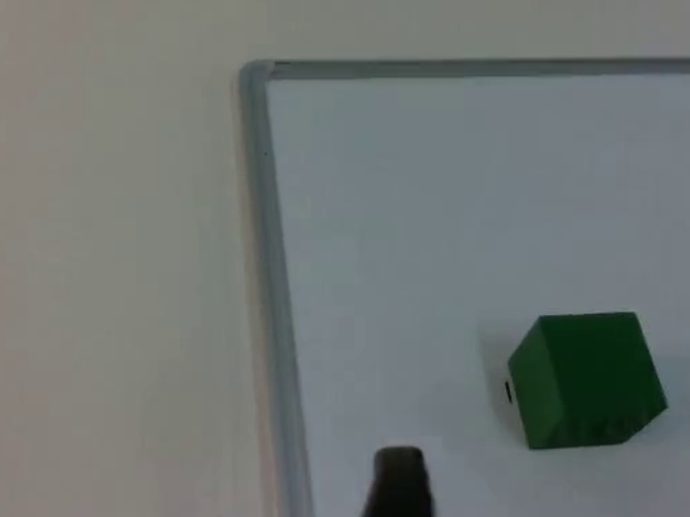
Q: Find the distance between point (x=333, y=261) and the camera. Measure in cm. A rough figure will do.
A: The camera is 46 cm from point (x=333, y=261).
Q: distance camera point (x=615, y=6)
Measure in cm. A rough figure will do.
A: I'd estimate 63 cm.
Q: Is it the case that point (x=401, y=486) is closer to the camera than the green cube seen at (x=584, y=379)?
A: yep
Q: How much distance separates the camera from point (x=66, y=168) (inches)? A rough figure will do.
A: The camera is 18 in from point (x=66, y=168).
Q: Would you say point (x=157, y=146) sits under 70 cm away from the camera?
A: yep
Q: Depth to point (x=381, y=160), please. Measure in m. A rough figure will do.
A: Close to 0.50 m.
